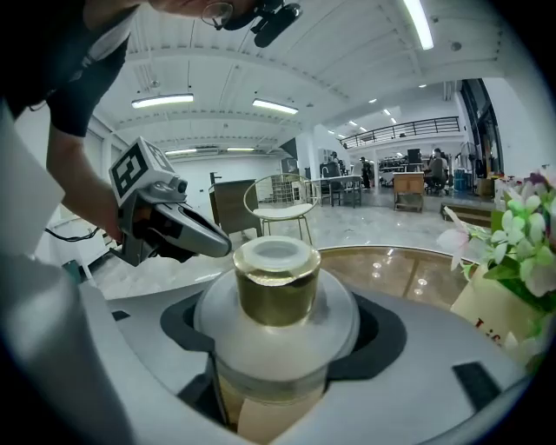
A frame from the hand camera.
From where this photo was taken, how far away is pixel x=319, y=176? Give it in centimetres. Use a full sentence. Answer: Relative to the camera, pixel x=319, y=176 sits at a depth of 413.5 centimetres.
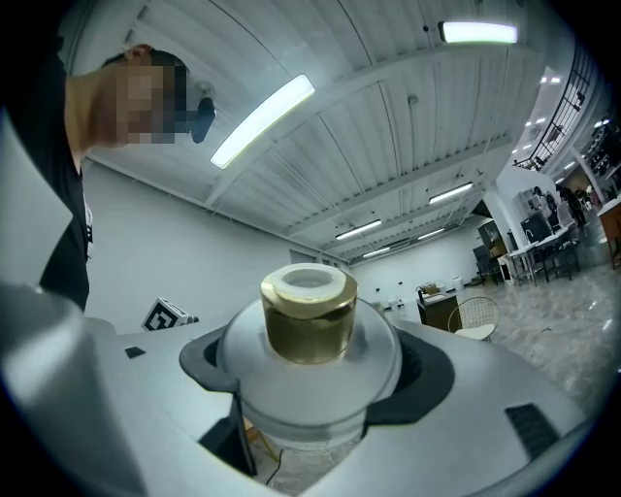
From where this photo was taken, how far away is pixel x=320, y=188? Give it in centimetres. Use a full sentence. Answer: Relative to the camera, pixel x=320, y=188 sits at a depth of 246.7 centimetres.
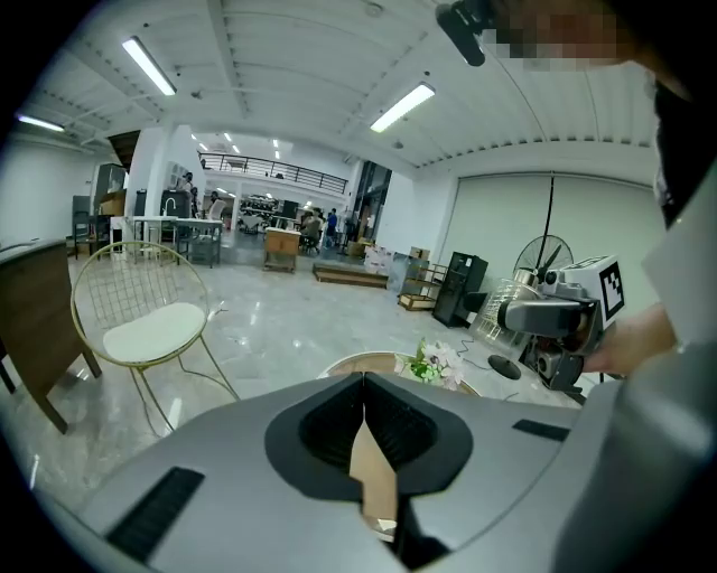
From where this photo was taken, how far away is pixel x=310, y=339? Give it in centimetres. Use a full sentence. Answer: Relative to the camera, pixel x=310, y=339 sits at a depth of 136.4 centimetres.
